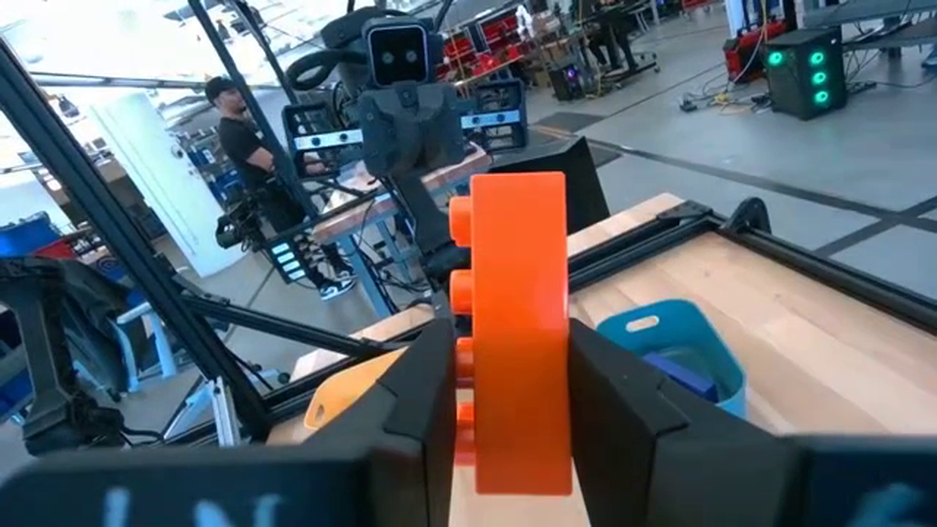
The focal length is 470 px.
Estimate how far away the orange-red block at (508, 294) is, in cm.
10.0
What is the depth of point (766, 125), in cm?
323.1
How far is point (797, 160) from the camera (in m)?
2.606
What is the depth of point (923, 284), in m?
1.511
